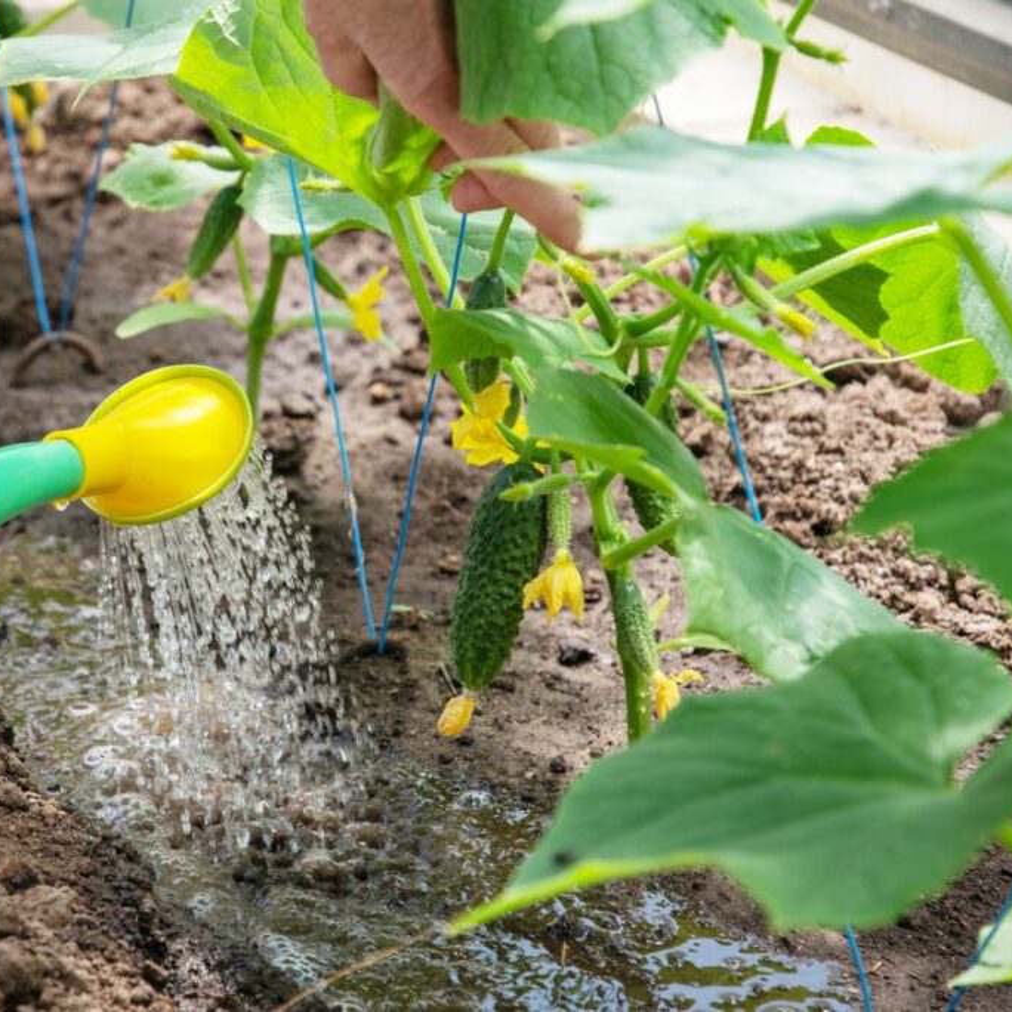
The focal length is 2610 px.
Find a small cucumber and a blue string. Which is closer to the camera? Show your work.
Small cucumber: pixel (494, 577), depth ~ 113.4 cm
Blue string: pixel (333, 398), depth ~ 133.8 cm
Comparison: 113.4 < 133.8
Closer to the camera: small cucumber
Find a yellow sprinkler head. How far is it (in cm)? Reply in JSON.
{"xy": [162, 444], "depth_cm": 112.9}
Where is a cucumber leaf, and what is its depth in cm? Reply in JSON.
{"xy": [768, 594], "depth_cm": 97.4}
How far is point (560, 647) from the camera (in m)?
1.435
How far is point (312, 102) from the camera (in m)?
1.164
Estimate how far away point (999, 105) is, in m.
1.648
